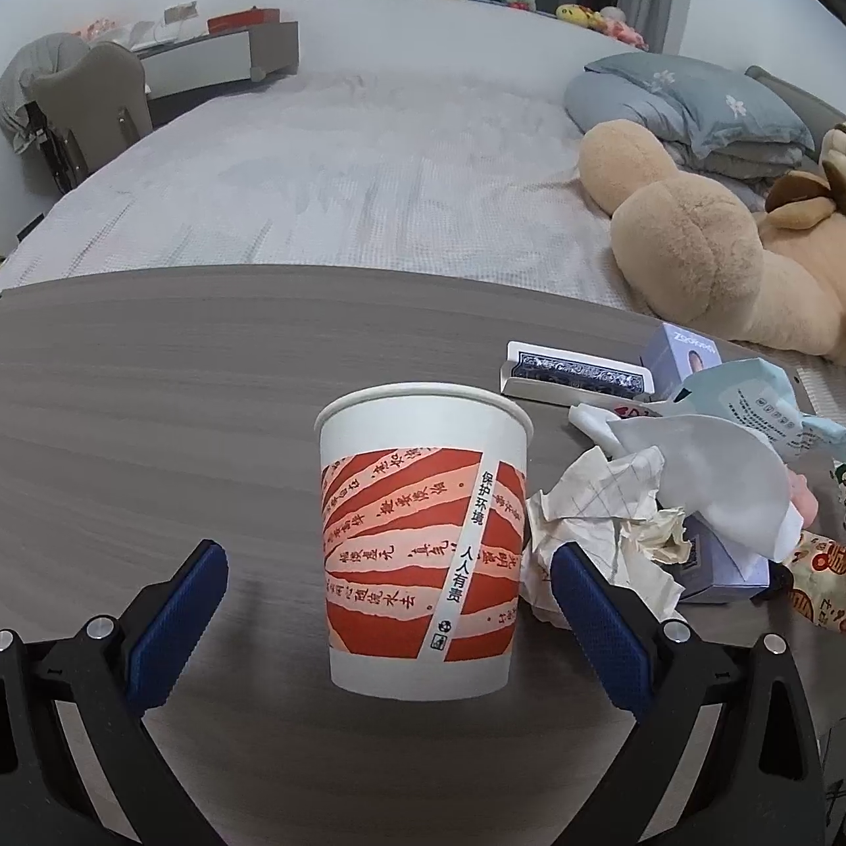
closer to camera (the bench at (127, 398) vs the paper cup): The paper cup.
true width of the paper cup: 2.2 inches.
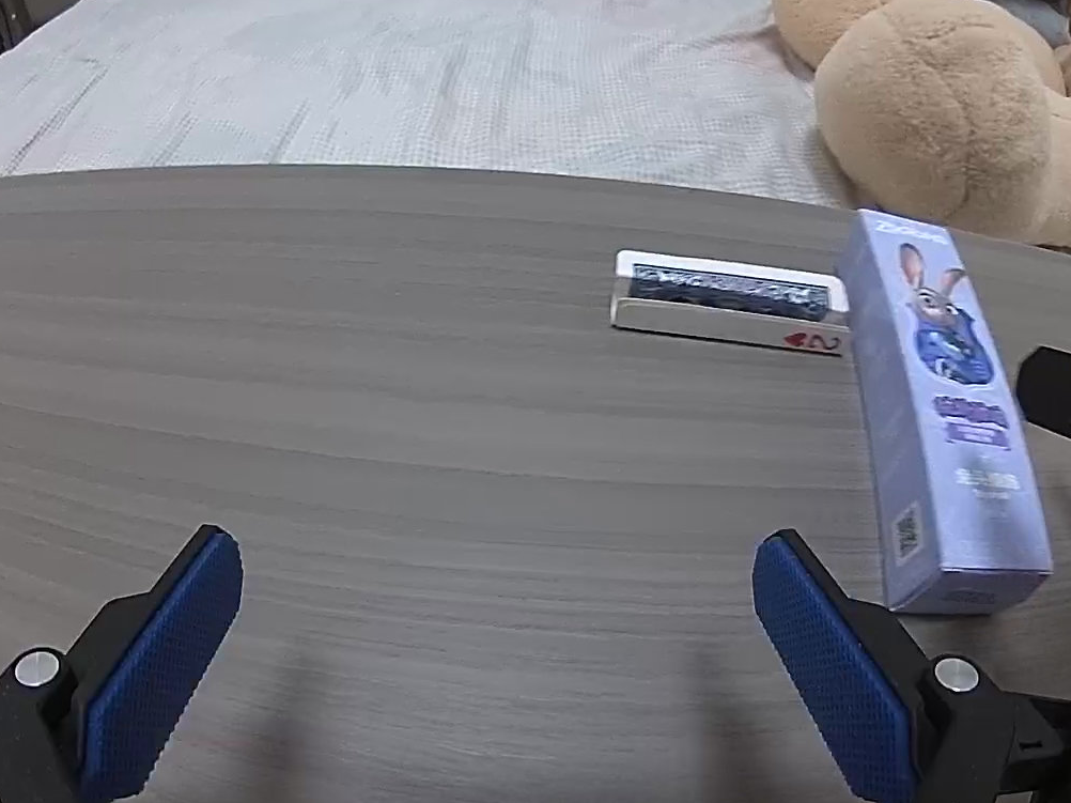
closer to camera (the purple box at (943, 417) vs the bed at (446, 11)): The purple box.
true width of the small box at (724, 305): 1.1 inches.
